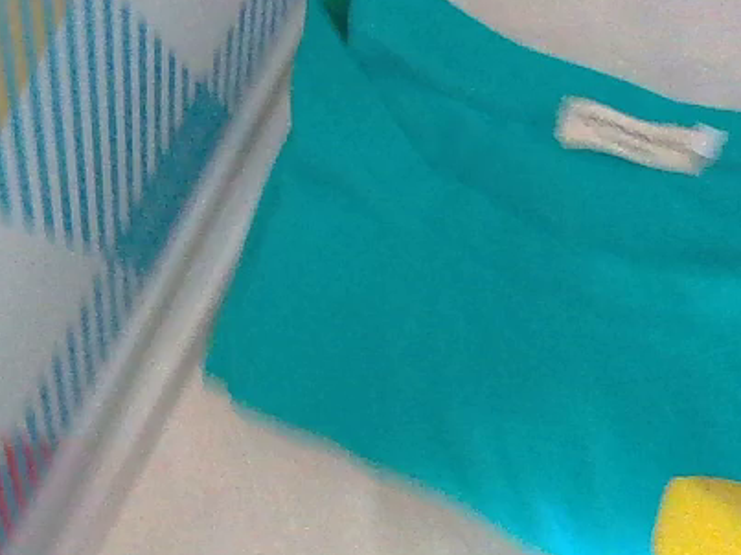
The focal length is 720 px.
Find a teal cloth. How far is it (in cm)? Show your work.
Pixel: (541, 328)
Endpoints: (514, 535), (648, 92)
Size in the image = √((648 - 514)² + (535 - 92)²) = 463 px
True size ≈ 13.8 cm
Depth = focal length · true size / size in the image = 720 · 13.8 / 463 = 21.5 cm
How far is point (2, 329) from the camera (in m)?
0.269
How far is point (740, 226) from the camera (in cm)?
20.1
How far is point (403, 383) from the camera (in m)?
0.214
